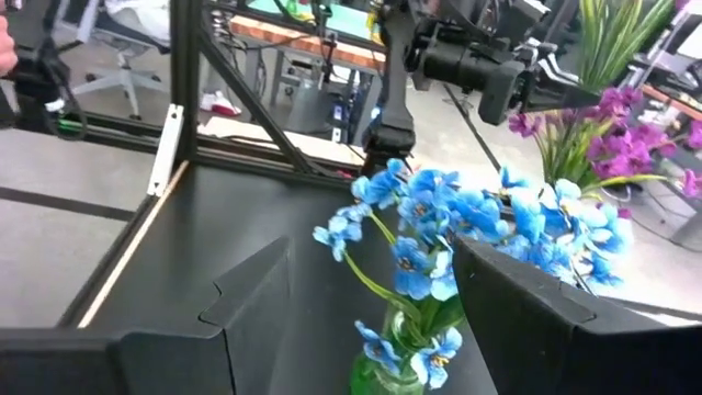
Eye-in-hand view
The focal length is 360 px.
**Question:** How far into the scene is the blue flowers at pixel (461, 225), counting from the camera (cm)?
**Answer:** 19.8

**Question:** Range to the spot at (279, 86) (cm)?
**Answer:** 290.4

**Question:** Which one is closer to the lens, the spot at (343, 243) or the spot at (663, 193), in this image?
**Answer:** spot at (343, 243)

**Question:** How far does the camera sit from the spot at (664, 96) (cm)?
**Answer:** 295.0

